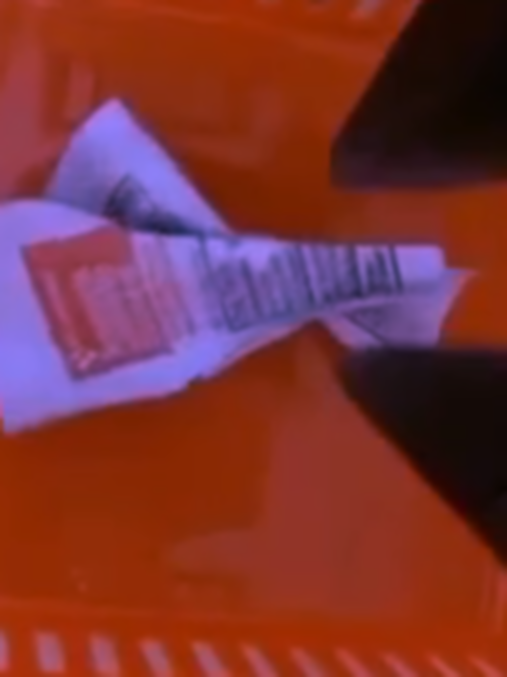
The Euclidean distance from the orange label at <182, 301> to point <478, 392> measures 0.068 metres.
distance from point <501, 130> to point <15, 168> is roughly 0.079 metres
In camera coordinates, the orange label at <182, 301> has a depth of 0.137 metres.
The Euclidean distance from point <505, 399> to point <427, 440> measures 0.013 metres.
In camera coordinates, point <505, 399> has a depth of 0.070 metres.
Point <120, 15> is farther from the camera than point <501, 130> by 0.064 metres.
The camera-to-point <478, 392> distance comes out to 0.074 metres.
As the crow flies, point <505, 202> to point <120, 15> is 0.062 metres.
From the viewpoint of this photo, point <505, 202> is 0.167 metres away.
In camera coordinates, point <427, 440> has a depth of 0.083 metres.
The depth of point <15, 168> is 0.147 metres.
